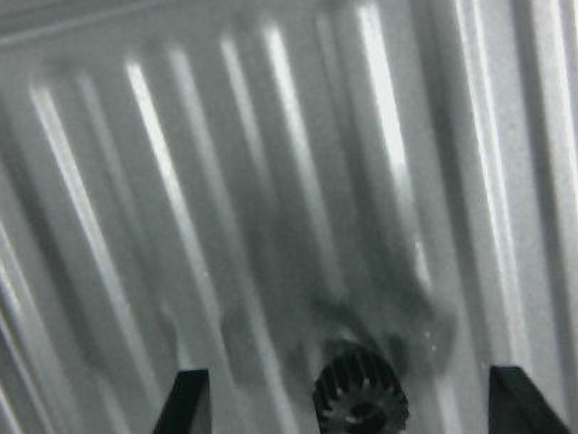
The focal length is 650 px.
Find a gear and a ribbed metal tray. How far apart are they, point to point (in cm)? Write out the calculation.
Gear: at (360, 400), depth: about 15.2 cm
Ribbed metal tray: at (376, 82), depth: about 14.2 cm
Offset across the image: about 7.3 cm
Depth offset = 15.2 - 14.2 = 1.0 cm
Distance = sqrt(offset across the image^2 + depth offset^2) = sqrt(7.3^2 + 1.0^2) = 7.4 cm
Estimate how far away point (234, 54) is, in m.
0.139
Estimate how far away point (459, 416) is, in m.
0.169
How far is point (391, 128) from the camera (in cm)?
14.5
